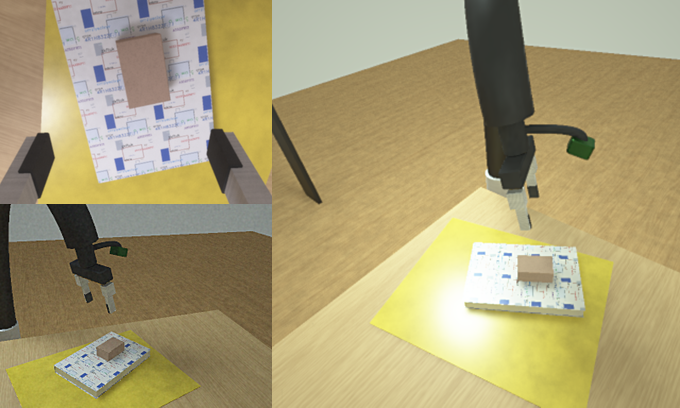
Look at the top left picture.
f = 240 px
In camera coordinates, the box at pixel (143, 69) has a depth of 243 mm.
The distance from the camera to the book at pixel (101, 78) is 272 mm.
Between the point at (178, 148) and the point at (2, 13), the object deeper in the scene is the point at (178, 148).
From the viewpoint of this photo, the point at (59, 3) is 243 mm away.
